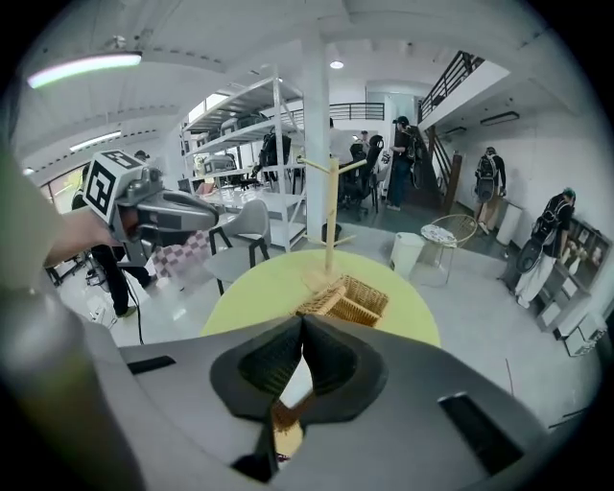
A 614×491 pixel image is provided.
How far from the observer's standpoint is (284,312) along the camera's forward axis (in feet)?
1.172

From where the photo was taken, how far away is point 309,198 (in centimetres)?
179.0

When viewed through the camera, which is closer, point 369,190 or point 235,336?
point 235,336

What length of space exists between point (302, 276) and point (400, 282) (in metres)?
0.330

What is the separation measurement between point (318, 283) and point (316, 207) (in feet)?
4.935

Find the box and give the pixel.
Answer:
[359,299]

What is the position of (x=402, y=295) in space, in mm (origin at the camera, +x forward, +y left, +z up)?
(378, -294, -160)

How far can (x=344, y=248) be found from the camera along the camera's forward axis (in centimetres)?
191.5

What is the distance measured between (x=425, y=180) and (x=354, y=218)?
2871 millimetres

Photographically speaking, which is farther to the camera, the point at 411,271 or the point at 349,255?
the point at 411,271

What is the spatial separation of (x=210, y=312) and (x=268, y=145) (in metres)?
1.603

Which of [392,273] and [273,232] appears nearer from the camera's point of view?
[392,273]

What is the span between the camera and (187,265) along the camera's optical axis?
1297 mm

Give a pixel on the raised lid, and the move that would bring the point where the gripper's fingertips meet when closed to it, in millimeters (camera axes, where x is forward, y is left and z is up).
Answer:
(319, 299), offset (177, -37, -63)

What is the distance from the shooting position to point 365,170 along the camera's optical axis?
1.674m

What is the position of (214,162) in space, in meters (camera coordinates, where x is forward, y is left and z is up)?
(1.630, 1.230, 1.089)

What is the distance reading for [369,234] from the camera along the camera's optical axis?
181.3cm

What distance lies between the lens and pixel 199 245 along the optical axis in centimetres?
137.3

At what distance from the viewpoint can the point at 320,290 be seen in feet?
1.329
